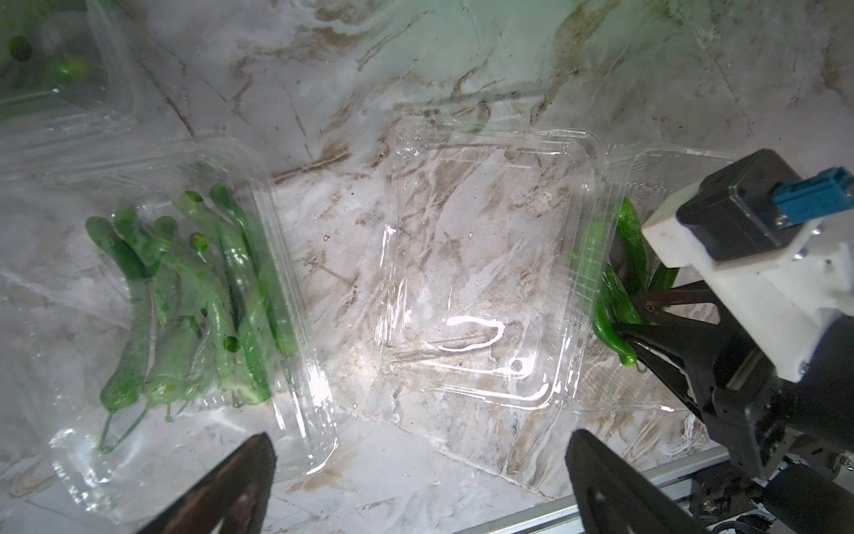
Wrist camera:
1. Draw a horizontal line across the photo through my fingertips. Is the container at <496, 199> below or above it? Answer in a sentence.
The container at <496, 199> appears above the fingertips in the photo.
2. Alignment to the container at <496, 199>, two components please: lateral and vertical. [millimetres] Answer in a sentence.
To aim the arm at the container at <496, 199>, jog it 54 millimetres right and 36 millimetres up.
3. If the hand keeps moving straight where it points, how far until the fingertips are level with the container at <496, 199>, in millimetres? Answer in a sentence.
Moving straight along its axis, the tool tip reaches the level of the container at <496, 199> after 157 millimetres.
